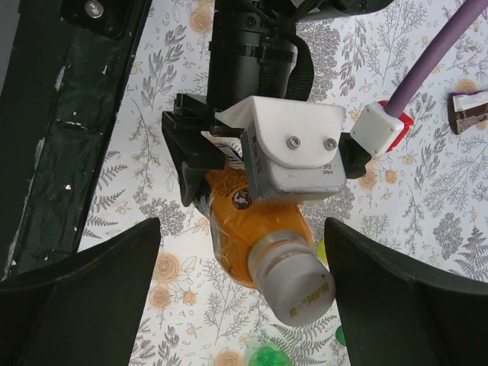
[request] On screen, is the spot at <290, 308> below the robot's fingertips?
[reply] Yes
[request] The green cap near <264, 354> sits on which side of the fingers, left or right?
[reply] Right
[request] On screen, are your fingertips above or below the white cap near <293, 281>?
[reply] Above
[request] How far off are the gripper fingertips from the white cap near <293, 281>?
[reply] 4.1 cm
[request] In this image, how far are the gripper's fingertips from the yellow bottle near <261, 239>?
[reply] 1.3 cm
